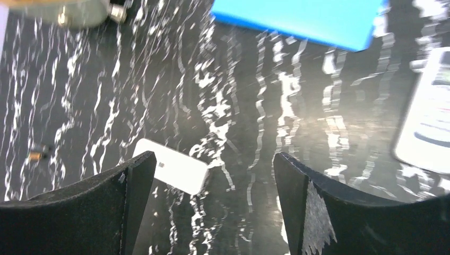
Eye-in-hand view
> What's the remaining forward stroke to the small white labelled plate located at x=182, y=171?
About 9.1 centimeters
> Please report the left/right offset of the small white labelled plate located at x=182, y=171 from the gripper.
5.5 centimeters left
